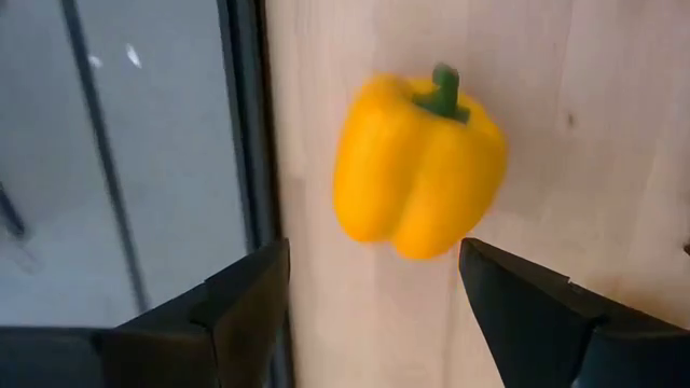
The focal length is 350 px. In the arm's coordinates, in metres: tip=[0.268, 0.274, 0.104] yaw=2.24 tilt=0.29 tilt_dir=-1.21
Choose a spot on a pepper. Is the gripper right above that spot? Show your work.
Pepper: pixel (418, 167)
Going straight down, the gripper lands at: (399, 218)
Offset right in the picture ≈ 0.008 m
Offset up in the picture ≈ 0.023 m
Picture right, in the arm's axes = (cos(yaw), sin(yaw)) = (cos(2.24), sin(2.24)) = (-0.620, 0.784)
Picture up, in the arm's axes = (-sin(yaw), cos(yaw)) = (-0.784, -0.620)
Move = offset right · picture right + offset up · picture up = 0.008 · (-0.620, 0.784) + 0.023 · (-0.784, -0.620) = (-0.023, -0.008) m
Goal = tip + move = (0.268, 0.274) + (-0.023, -0.008) = (0.245, 0.266) m
Length of the move = √((-0.023)² + (-0.008)²) = 0.024 m
Lined up (within 0.02 m)? 0.024 ≥ 0.02, so no
